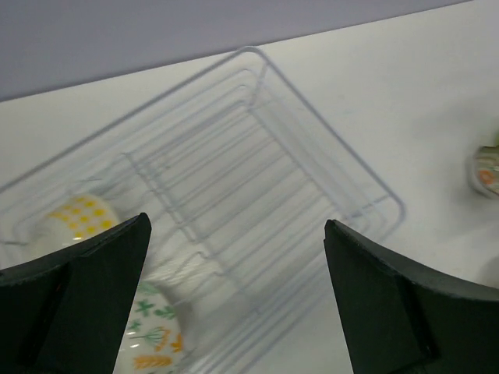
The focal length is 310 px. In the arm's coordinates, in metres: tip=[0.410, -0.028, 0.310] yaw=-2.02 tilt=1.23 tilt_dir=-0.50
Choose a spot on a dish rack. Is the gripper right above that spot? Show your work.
Dish rack: at (238, 171)
Spot straight below the gripper: (220, 273)
Offset right in the image ≈ 0.022 m
Offset up in the image ≈ 0.154 m
Image right, in the arm's axes = (cos(yaw), sin(yaw)) = (cos(-2.02), sin(-2.02)) = (-0.434, -0.901)
Image up, in the arm's axes = (-sin(yaw), cos(yaw)) = (0.901, -0.434)
Move = offset right × image right + offset up × image up = 0.022 × (-0.434, -0.901) + 0.154 × (0.901, -0.434) = (0.129, -0.087) m
Target = tip + move = (0.410, -0.028) + (0.129, -0.087) = (0.539, -0.115) m
Distance to move = √(0.129² + (-0.087)²) = 0.156 m
Lined up (within 0.02 m)? 0.156 ≥ 0.02, so no
